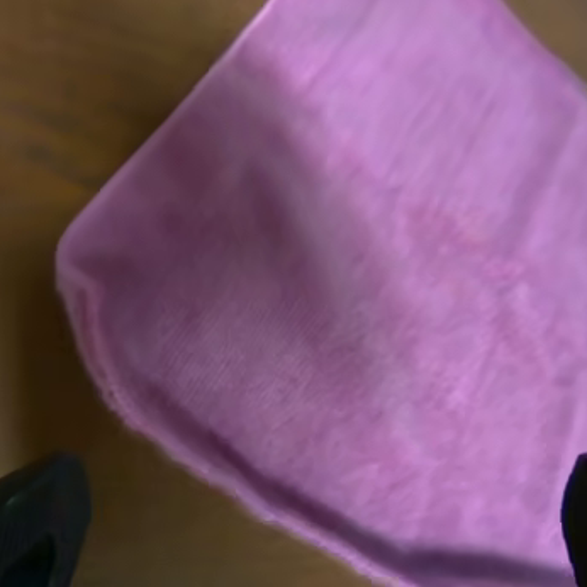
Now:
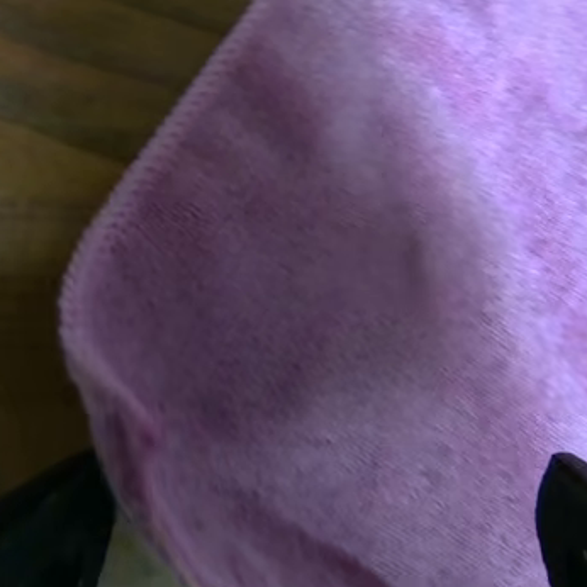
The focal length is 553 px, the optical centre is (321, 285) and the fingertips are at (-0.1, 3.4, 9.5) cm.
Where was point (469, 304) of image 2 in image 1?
[306, 287]
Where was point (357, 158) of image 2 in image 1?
[235, 193]
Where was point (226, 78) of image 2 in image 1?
[157, 147]
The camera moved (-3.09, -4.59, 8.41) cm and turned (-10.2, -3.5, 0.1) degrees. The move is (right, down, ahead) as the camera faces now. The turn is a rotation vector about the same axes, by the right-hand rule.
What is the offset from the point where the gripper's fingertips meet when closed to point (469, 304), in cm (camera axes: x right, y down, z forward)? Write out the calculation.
Same point in image 1: (306, 287)
Lens distortion: small
Without the rotation = (306, 287) rotated by (10.2, 3.5, -0.1) degrees = (340, 188)
Shift in x = 340 − 469 = -129 px
Pixels from centre = 340 − 321 = 19 px
Depth = (focal length × move right − pixels from centre × move ahead) ÷ shift = (553 × (-3.09) − 19 × 8.41) ÷ (-129) = (-1708.77 − 159.79) ÷ (-129) = -1868.56 ÷ (-129) = 14.5 cm
Right of the camera = (x − centre x) × depth ÷ focal length = (469 − 321) × 14.5 ÷ 553 = 3.9 cm
Down from the camera = (y − centre y) × depth ÷ focal length = (304 − 285) × 14.5 ÷ 553 = 0.5 cm
Offset = (right, down, depth) − fingertips = (3.9, 0.5, 14.5) − (-0.1, 3.4, 9.5) = (4.0, -2.9, 5.0) cm
Between the fingers? no
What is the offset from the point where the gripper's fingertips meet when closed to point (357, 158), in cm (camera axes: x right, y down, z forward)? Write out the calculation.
Same point in image 1: (235, 193)
Lens distortion: small
Without the rotation = (235, 193) rotated by (10.2, 3.5, -0.1) degrees = (266, 89)
Shift in x = 266 − 357 = -91 px
Pixels from centre = 266 − 321 = -55 px
Depth = (focal length × move right − pixels from centre × move ahead) ÷ shift = (553 × (-3.09) − (-55) × 8.41) ÷ (-91) = (-1708.77 − (-462.55)) ÷ (-91) = -1246.22 ÷ (-91) = 13.7 cm
Right of the camera = (x − centre x) × depth ÷ focal length = (357 − 321) × 13.7 ÷ 553 = 0.9 cm
Down from the camera = (y − centre y) × depth ÷ focal length = (158 − 285) × 13.7 ÷ 553 = -3.1 cm
Offset = (right, down, depth) − fingertips = (0.9, -3.1, 13.7) − (-0.1, 3.4, 9.5) = (1.0, -6.5, 4.2) cm
Between the fingers? no
